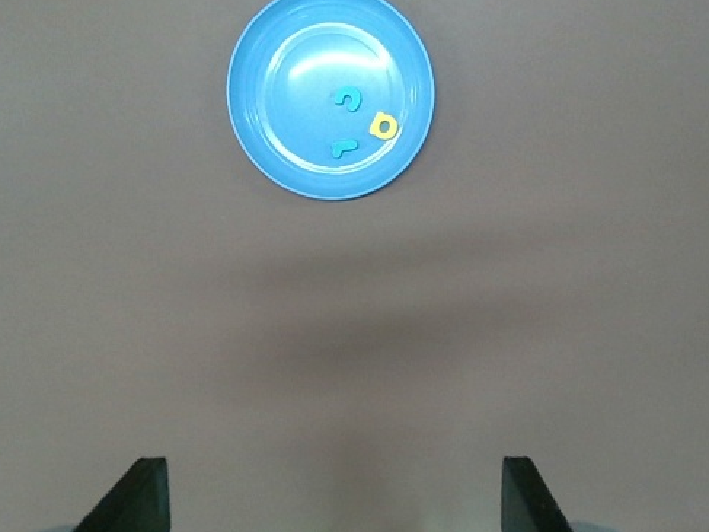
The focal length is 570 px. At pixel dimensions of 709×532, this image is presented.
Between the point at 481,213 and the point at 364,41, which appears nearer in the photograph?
the point at 364,41

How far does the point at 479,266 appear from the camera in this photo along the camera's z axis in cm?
59.5

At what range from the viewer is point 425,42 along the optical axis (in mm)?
539

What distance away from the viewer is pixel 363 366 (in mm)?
631

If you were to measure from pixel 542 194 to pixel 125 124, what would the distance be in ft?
1.410

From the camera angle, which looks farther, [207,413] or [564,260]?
[207,413]

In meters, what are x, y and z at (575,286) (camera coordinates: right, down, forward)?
(0.237, 0.022, 0.595)

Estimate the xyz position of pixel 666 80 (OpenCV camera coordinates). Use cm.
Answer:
(30.6, -18.2, 53.7)

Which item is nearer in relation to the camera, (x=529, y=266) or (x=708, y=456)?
(x=529, y=266)

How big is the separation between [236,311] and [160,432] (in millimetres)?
179

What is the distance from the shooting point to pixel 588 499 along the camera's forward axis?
2.174ft

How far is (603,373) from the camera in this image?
0.620 m

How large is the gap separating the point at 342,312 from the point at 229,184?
18.0 cm

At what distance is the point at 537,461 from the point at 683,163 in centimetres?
36.5

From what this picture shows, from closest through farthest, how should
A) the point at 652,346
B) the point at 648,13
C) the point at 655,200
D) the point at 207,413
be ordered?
the point at 648,13, the point at 655,200, the point at 652,346, the point at 207,413

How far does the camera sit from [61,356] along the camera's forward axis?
64.5cm

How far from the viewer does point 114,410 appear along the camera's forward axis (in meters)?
0.660

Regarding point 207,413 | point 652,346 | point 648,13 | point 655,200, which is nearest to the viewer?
point 648,13

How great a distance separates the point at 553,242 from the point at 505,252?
5.1cm

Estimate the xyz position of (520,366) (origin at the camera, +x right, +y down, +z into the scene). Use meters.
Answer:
(0.184, 0.111, 0.622)

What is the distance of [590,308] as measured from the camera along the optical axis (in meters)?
0.601

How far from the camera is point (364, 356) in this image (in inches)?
24.70

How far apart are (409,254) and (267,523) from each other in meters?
0.377
